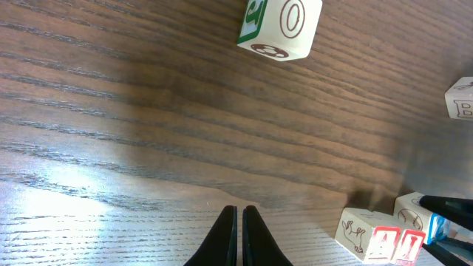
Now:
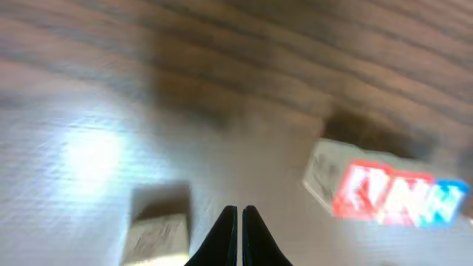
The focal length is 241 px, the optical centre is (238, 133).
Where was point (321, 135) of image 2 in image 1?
[346, 205]
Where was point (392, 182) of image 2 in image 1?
[398, 237]
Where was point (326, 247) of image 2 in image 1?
out of view
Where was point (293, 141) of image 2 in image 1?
[329, 211]
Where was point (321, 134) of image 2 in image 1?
[345, 204]
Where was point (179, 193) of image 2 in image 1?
hidden
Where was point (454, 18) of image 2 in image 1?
[418, 120]
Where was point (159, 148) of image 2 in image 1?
hidden
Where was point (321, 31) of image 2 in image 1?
[345, 138]
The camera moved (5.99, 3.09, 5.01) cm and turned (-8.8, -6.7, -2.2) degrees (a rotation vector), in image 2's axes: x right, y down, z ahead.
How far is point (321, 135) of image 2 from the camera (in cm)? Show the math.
Same point in image 1: (346, 205)
Lens distortion: small
With the camera's turn undone = (346, 205) rotated by (8.8, 6.7, 2.2) degrees = (375, 174)
Parallax in x = 375 - 321 = 54 px
Pixels from centre = 375 - 238 = 137 px
Depth = (focal length × move right - pixels from centre × move ahead) / parallax = (241 × 5.99 - 137 × 5.01) / 54 = (1443.59 - 686.37) / 54 = 757.22 / 54 = 14.0 cm
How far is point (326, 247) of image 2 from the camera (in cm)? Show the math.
Same point in image 1: out of view, so can't triangulate
Estimated depth ≈ 17.2 cm
